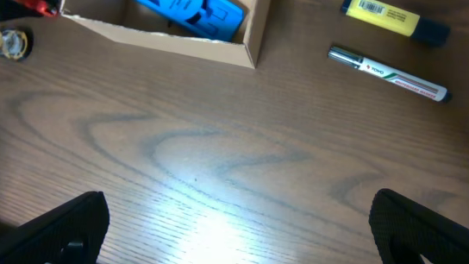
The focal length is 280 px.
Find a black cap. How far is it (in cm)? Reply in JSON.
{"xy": [431, 33], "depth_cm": 30.1}
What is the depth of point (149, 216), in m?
0.347
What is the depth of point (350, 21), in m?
0.331
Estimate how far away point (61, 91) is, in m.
0.375
